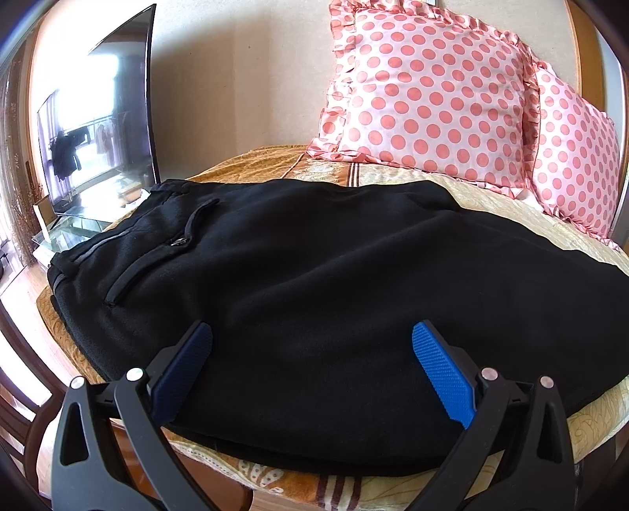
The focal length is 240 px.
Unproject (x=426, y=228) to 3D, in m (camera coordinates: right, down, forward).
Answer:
(0.091, -0.023, 0.181)

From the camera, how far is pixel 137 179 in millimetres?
558

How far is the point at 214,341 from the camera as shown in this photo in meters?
0.105

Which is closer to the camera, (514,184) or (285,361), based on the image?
(285,361)

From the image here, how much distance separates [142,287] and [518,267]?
0.274 metres

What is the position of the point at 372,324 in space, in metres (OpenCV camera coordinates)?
(0.030, 0.035, 0.121)

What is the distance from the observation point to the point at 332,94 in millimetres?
456

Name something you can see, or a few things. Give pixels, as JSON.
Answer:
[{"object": "TV", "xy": [102, 130]}]

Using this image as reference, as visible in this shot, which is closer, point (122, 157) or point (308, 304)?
point (308, 304)

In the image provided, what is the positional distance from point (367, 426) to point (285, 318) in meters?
0.067

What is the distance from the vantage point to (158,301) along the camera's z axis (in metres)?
0.106

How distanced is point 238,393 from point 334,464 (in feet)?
0.163

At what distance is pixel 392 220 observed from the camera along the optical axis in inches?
8.04

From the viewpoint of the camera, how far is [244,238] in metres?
0.150

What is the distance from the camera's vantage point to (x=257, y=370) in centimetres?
9.7

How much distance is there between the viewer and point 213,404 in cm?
8.0

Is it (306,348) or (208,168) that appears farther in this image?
(208,168)

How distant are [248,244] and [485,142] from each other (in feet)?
1.598
